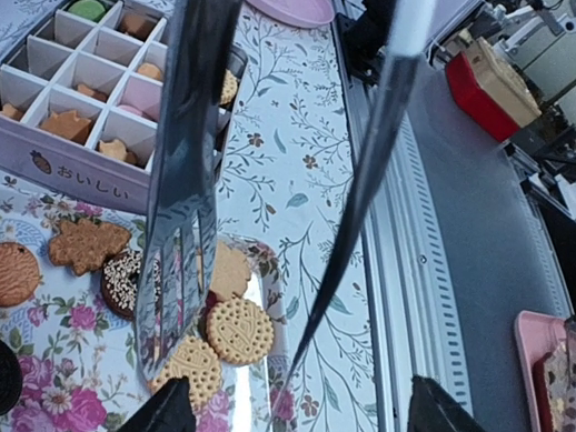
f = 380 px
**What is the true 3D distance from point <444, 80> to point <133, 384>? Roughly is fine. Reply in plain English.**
The distance from point <444, 80> to point <133, 384> is 33 in.

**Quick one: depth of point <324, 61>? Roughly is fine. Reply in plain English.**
From where the picture was taken, point <324, 61> is about 21 in away.

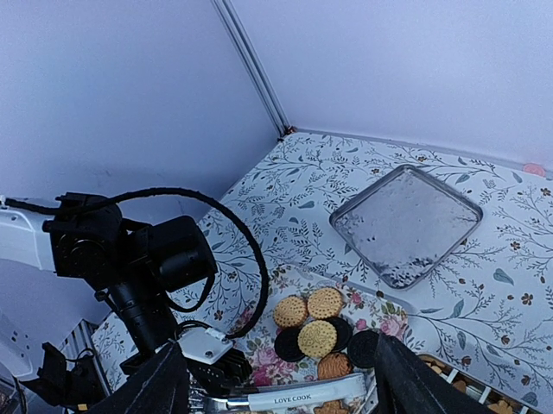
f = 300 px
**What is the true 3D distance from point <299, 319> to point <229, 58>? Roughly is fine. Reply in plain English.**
The distance from point <299, 319> to point <229, 58> is 24 in.

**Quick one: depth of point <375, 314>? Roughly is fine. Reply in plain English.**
From where the picture was taken, point <375, 314> is about 13 in away.

